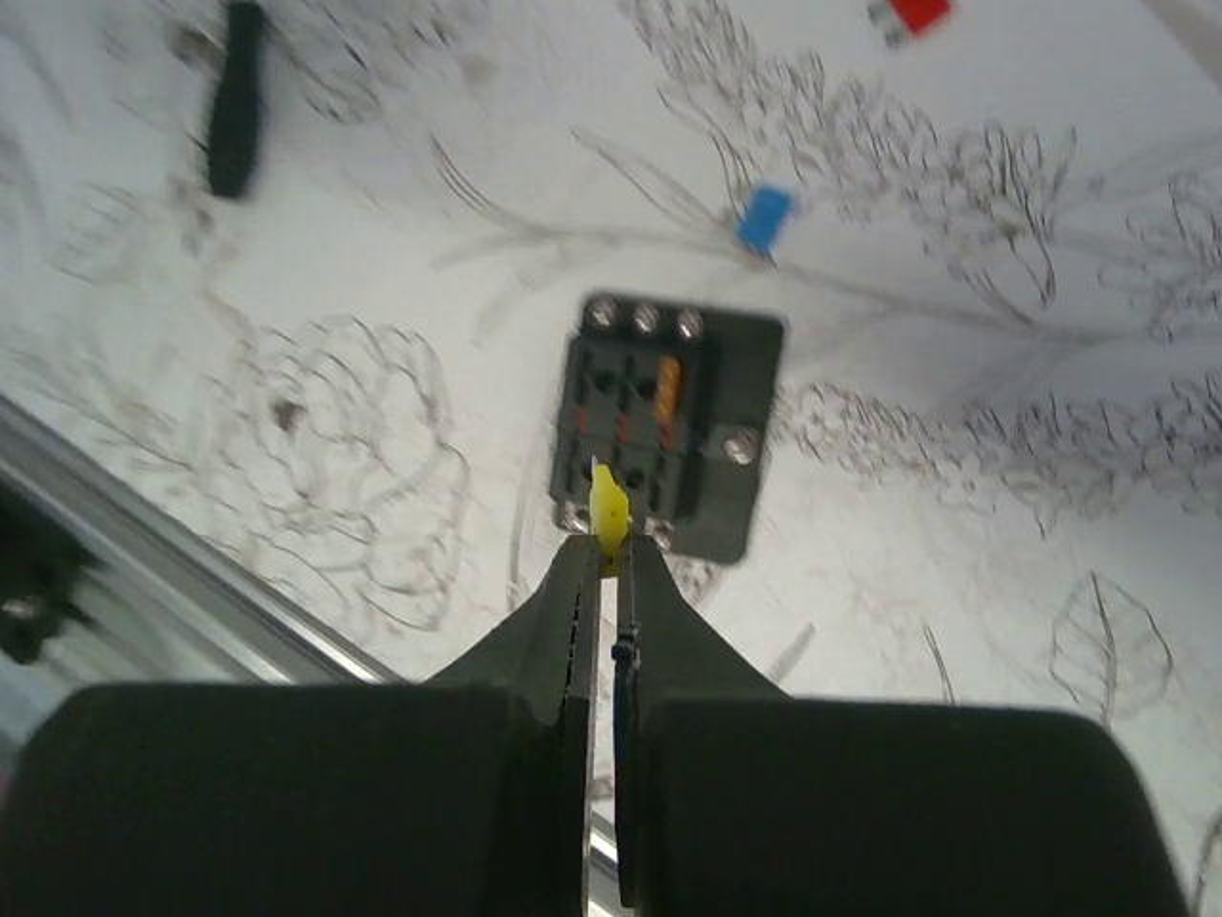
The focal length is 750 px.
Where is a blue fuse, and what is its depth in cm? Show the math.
Pixel: (770, 205)
Opposite edges: (749, 247), (779, 187)
Apparent span = √((779 - 749)² + (247 - 187)²) = 67 px
Actual span ≈ 2.1 cm
Distance = focal length · actual span / apparent span = 750 · 2.1 / 67 = 23.5 cm
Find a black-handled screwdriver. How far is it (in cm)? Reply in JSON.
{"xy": [235, 123], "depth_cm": 28.5}
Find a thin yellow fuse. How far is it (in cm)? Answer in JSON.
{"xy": [608, 501], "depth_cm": 13.8}
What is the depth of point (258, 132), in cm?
29.6
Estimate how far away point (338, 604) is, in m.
0.315
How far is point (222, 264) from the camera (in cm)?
31.1
